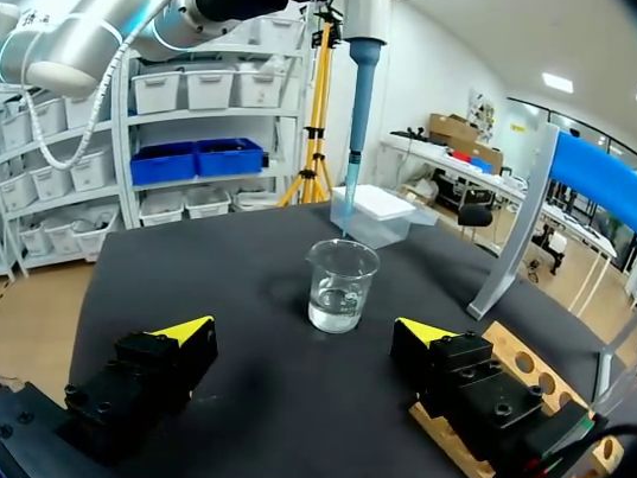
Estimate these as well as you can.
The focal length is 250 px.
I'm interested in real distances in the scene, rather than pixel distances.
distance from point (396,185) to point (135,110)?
285.5 cm

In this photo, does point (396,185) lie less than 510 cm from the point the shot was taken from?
yes

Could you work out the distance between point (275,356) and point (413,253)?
29.6 cm

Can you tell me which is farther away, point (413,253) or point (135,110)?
point (135,110)

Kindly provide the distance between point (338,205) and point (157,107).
130.3 cm

